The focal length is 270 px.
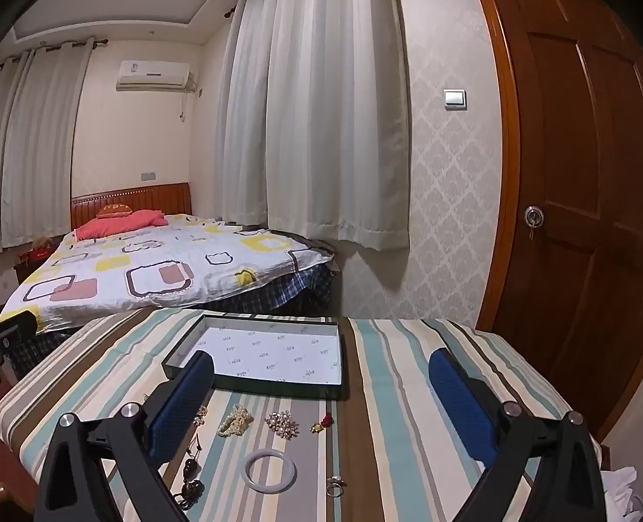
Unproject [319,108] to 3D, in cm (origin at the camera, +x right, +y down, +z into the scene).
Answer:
(-0.7, -69.1, 106.3)

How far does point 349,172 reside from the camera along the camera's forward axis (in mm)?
1075

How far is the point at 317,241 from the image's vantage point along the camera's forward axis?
1.337 metres

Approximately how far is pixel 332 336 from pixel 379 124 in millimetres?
759

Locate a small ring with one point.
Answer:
(335,488)

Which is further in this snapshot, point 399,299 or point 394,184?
point 399,299

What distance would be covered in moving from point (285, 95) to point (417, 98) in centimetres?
70.7

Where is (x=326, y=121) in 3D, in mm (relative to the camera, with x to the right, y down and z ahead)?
(25, -622, 1070)

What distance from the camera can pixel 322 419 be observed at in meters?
0.360

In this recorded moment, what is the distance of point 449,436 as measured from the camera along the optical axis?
30.8cm

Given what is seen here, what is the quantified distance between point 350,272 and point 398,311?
0.292 meters

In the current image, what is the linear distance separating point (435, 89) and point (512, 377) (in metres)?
0.968

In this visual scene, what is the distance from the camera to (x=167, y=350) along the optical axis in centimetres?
49.7

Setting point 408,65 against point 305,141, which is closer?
point 408,65

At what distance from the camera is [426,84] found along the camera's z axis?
80.1cm

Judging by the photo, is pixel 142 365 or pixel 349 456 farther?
pixel 142 365

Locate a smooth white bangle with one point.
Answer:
[271, 467]

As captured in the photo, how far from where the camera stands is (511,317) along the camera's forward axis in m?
0.737

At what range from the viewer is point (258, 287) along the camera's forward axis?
1.043 m
